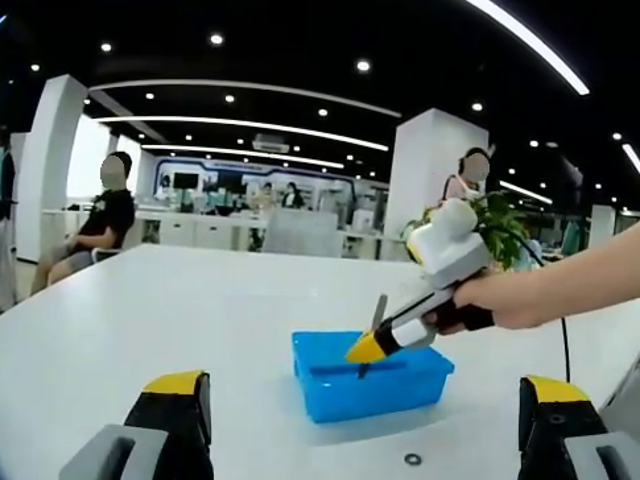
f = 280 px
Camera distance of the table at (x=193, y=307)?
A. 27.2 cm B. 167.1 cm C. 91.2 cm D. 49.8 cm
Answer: D
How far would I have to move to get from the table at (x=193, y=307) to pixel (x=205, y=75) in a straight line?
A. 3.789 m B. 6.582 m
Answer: A
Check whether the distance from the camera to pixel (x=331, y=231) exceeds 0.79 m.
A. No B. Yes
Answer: B
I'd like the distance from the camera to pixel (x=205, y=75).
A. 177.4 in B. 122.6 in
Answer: B
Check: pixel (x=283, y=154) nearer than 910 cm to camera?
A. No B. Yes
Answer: B
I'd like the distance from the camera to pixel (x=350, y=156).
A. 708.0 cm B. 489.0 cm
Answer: B
